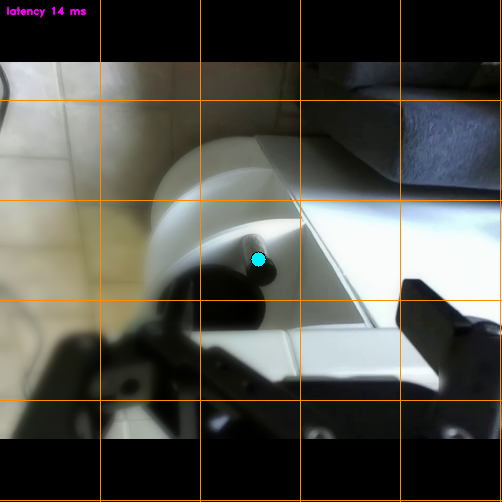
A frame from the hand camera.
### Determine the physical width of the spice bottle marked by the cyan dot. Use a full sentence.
The width of the spice bottle marked by the cyan dot is 3.8cm.

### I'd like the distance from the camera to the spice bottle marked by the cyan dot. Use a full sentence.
The spice bottle marked by the cyan dot appears at a camera distance of 55.9cm.

